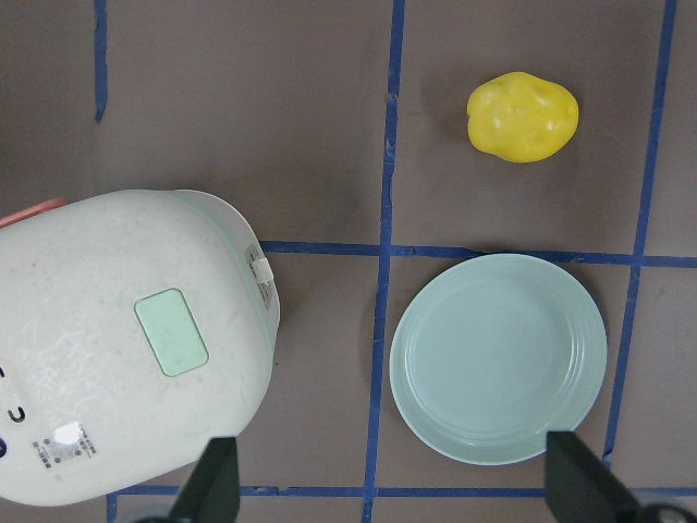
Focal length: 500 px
- From the wrist camera's view, on which side of the gripper, right or left, could another object sit while sharing the pale green button at <163, 313>'s side? Format: JSON
- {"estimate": "left"}
- If this photo were flipped top-to-bottom, on which side would the pale green button at <163, 313> appear, right or left? Format: JSON
- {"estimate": "left"}
- To slide the green plate at <499, 354> to the nearest side edge of the photo, which way should it move, right or left? Format: JSON
- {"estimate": "right"}
